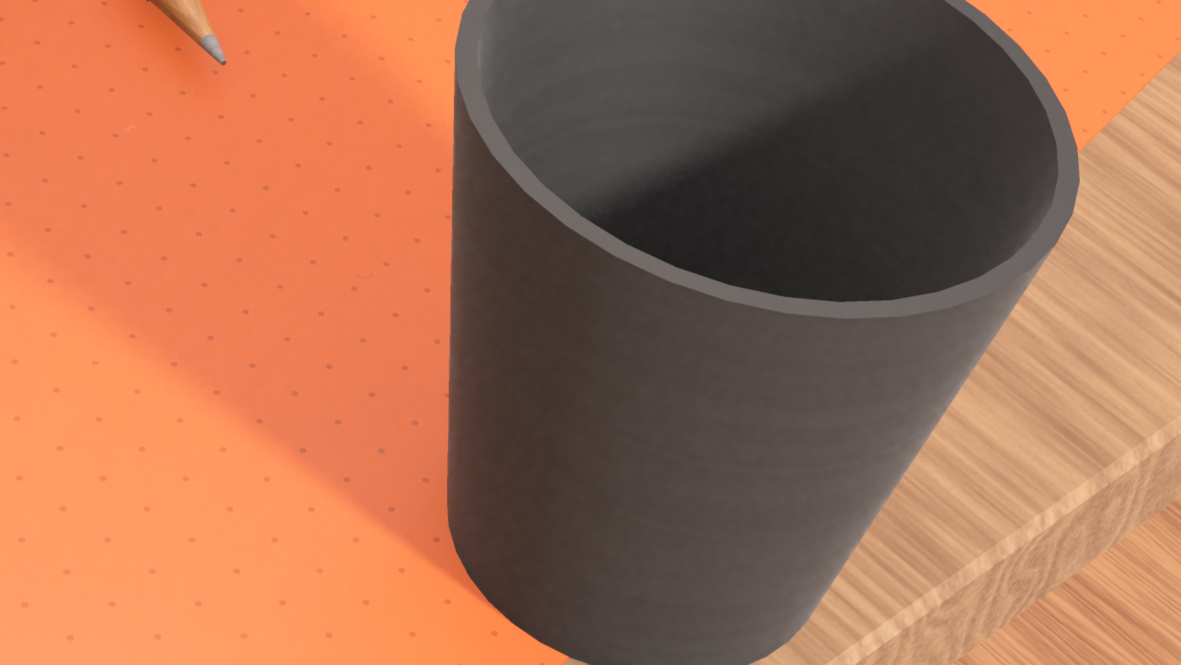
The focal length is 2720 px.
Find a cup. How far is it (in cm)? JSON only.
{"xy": [688, 394], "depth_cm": 35.2}
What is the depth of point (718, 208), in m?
0.425
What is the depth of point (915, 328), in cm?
34.5
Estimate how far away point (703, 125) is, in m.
0.417
